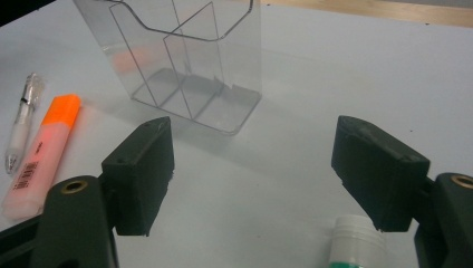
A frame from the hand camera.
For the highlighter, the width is 0.024 meters.
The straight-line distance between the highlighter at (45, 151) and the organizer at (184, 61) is 0.139 meters.
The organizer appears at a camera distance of 0.162 meters.
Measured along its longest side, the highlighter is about 0.120 meters.
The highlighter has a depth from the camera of 0.194 meters.
